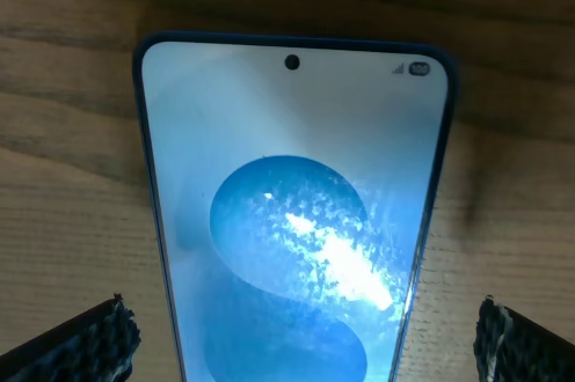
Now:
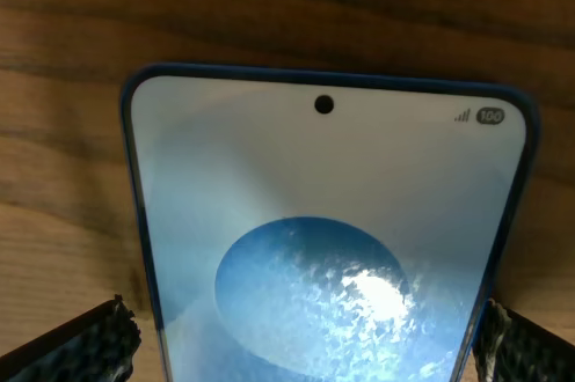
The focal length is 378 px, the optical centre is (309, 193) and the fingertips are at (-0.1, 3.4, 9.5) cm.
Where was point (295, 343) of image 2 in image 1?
[277, 268]
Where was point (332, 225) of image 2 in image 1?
[302, 162]
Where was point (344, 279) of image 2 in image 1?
[314, 209]
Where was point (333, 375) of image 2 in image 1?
[309, 297]
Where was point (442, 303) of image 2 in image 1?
[394, 228]
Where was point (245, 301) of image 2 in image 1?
[234, 232]
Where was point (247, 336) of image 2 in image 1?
[237, 263]
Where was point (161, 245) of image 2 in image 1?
[165, 185]
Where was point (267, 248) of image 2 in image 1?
[251, 183]
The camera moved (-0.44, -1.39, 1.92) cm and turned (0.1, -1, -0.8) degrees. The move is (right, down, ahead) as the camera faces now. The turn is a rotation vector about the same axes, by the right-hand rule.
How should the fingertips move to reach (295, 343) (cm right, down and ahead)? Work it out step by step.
Match in image 1: (277, 268)
Lens distortion: small
With the camera's turn undone = (277, 268) rotated by (-0.1, 1, 0.8) degrees = (283, 268)
Parallax in y = 268 - 343 = -75 px
Pixels from centre = 268 - 193 = 75 px
Depth = (focal length · move down - pixels from centre · move ahead) / parallax = (378 · (-1.39) - 75 · 1.92) / (-75) = (-525.42 - 144) / (-75) = -669.42 / (-75) = 8.9 cm
Right of the camera = (x - centre x) · depth / focal length = (295 - 309) · 8.9 / 378 = -0.3 cm
Down from the camera = (y - centre y) · depth / focal length = (343 - 193) · 8.9 / 378 = 3.5 cm
Offset = (right, down, depth) - fingertips = (-0.3, 3.5, 8.9) - (-0.1, 3.4, 9.5) = (-0.2, 0.1, -0.6) cm
Between the fingers? yes
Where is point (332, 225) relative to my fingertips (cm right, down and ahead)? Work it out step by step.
Match in image 1: (302, 162)
Lens distortion: small
With the camera's turn undone = (302, 162) rotated by (-0.1, 1, 0.8) degrees = (309, 163)
Parallax in y = 163 - 225 = -62 px
Pixels from centre = 163 - 193 = -30 px
Depth = (focal length · move down - pixels from centre · move ahead) / parallax = (378 · (-1.39) - (-30) · 1.92) / (-62) = (-525.42 - (-57.6)) / (-62) = -467.82 / (-62) = 7.5 cm
Right of the camera = (x - centre x) · depth / focal length = (332 - 309) · 7.5 / 378 = 0.5 cm
Down from the camera = (y - centre y) · depth / focal length = (225 - 193) · 7.5 / 378 = 0.6 cm
Offset = (right, down, depth) - fingertips = (0.5, 0.6, 7.5) - (-0.1, 3.4, 9.5) = (0.6, -2.8, -2.0) cm
Between the fingers? no
